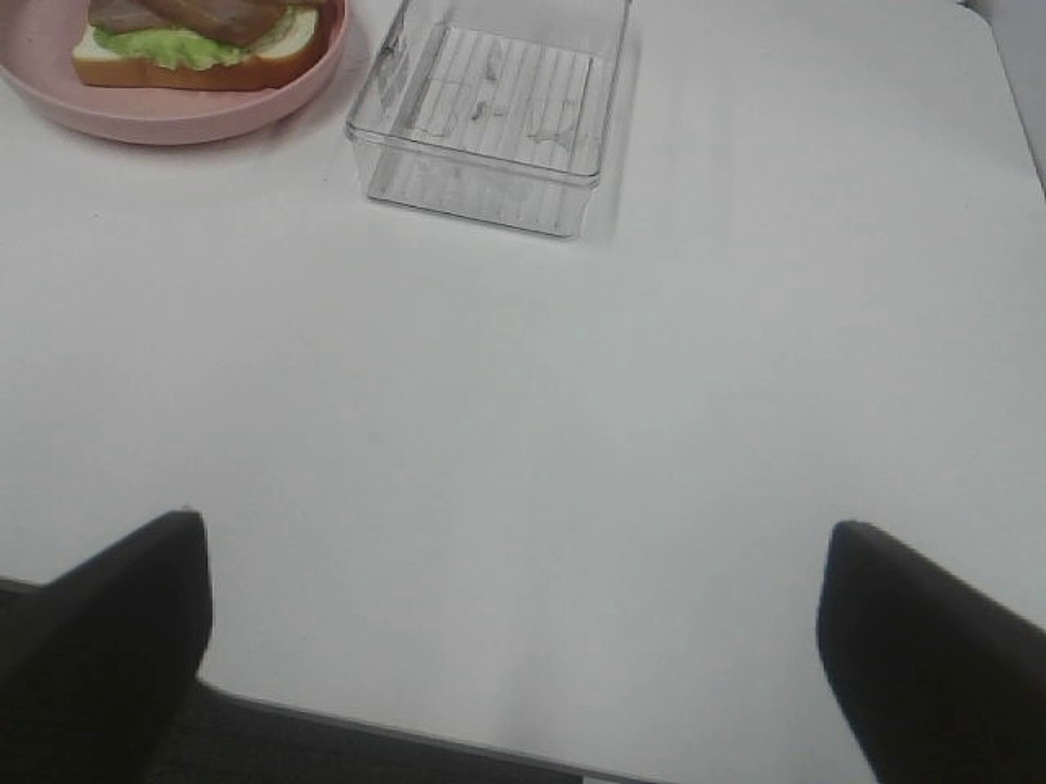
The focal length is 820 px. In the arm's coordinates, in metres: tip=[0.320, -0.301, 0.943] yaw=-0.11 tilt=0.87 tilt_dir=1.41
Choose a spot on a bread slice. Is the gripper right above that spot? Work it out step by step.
Bread slice: pixel (278, 64)
Spot straight below the gripper: (475, 720)
Error right in the image ≈ -0.119 m
Error up in the image ≈ 0.347 m
Image right, in the arm's axes = (cos(yaw), sin(yaw)) = (cos(-0.11), sin(-0.11)) = (0.994, -0.110)
Image up, in the arm's axes = (-sin(yaw), cos(yaw)) = (0.110, 0.994)
Move = error right × image right + error up × image up = -0.119 × (0.994, -0.110) + 0.347 × (0.110, 0.994) = (-0.080, 0.358) m
Target = tip + move = (0.320, -0.301) + (-0.080, 0.358) = (0.240, 0.057) m
Length of the move = √((-0.080)² + 0.358²) = 0.367 m
Lined up (within 0.02 m)? 0.367 ≥ 0.02, so no
